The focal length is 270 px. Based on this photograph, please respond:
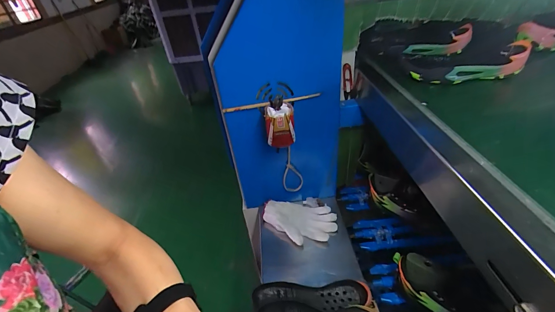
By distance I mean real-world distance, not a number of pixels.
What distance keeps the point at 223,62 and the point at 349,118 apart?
0.885 meters

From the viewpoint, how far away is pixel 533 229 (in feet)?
0.864

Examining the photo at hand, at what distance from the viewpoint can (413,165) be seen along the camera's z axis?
44.7cm

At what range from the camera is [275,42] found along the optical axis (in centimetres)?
94.7

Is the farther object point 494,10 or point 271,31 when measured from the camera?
point 271,31

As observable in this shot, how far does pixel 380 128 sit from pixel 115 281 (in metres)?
0.511

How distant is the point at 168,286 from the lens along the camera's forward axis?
32.6cm

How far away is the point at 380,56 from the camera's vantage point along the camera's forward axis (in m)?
0.671

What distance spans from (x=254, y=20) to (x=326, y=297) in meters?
0.895

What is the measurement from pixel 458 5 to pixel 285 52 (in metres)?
0.540

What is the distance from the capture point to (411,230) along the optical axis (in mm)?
731

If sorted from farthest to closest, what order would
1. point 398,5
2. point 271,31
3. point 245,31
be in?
1. point 245,31
2. point 271,31
3. point 398,5

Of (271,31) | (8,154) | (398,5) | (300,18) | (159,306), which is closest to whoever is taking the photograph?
(8,154)

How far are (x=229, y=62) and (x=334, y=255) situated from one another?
0.988 meters

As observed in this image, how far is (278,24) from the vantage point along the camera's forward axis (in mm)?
855

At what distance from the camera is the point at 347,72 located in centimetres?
64.6

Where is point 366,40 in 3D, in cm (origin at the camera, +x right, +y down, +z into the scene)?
(22.5, -29.1, 68.8)

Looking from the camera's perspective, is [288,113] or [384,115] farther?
[288,113]

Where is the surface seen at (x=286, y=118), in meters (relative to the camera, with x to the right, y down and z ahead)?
(0.021, -0.083, 0.597)

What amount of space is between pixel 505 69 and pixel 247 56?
35.70 inches

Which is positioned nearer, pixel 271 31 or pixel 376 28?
pixel 376 28

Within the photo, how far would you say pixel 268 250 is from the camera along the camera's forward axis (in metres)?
0.998

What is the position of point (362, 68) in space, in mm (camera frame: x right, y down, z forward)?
(200, -206, 645)
